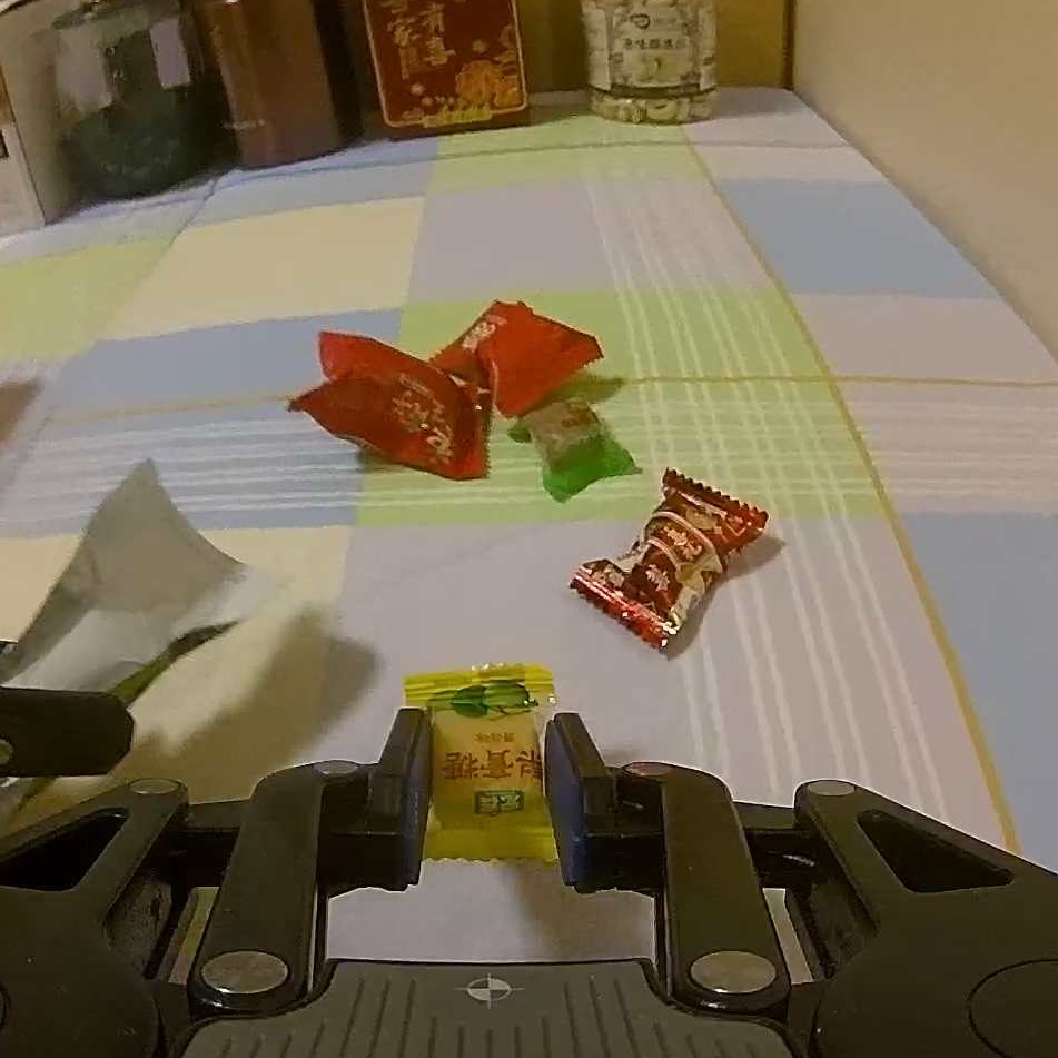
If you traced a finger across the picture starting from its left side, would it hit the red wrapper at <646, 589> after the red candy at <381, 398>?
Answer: Yes
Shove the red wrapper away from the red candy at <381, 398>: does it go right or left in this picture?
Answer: Right
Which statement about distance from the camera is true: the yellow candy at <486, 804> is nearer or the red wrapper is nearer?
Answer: The yellow candy is nearer
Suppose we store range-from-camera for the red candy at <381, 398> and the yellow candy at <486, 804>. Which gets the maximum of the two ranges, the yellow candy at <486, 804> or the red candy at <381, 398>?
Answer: The red candy
